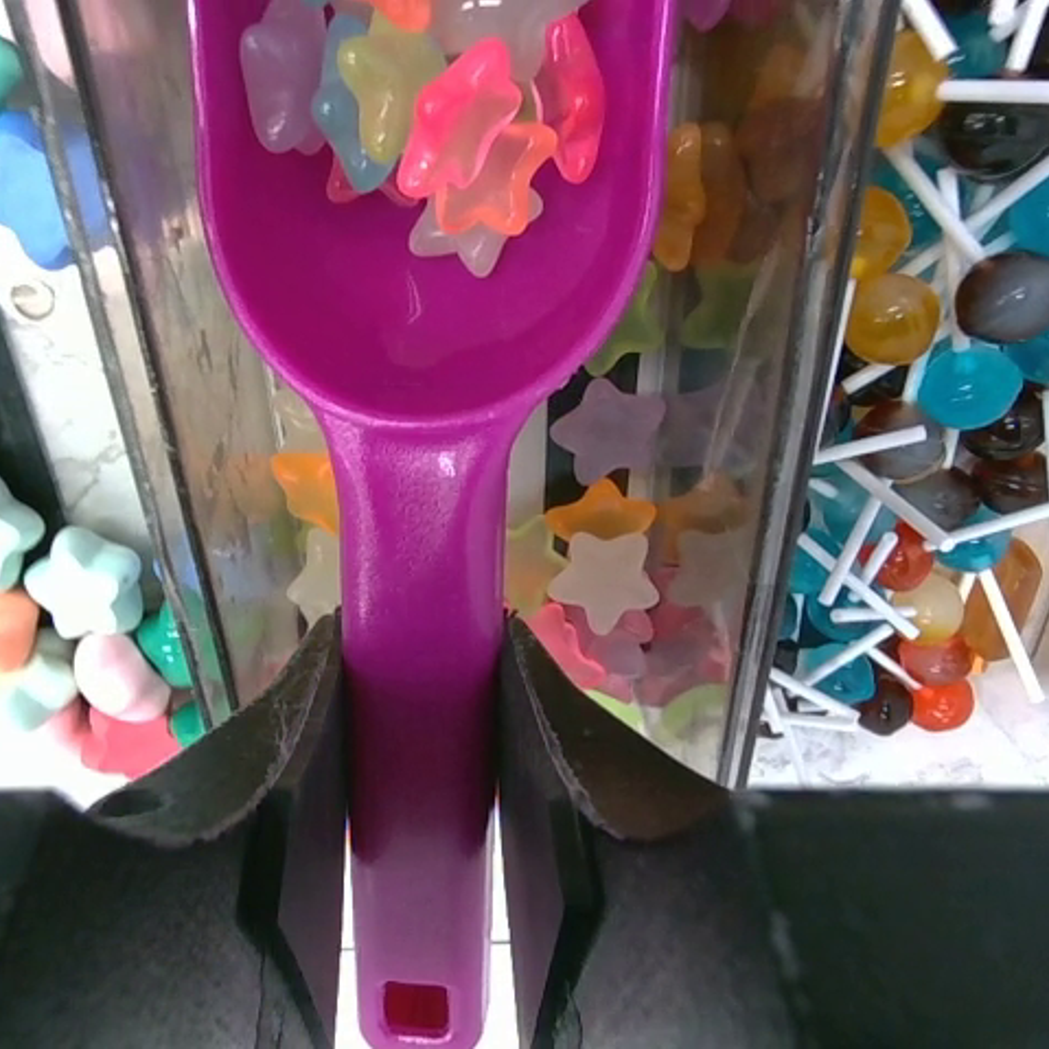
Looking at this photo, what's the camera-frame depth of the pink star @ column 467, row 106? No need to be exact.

4 inches

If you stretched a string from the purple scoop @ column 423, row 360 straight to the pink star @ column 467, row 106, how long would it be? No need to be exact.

1 inch

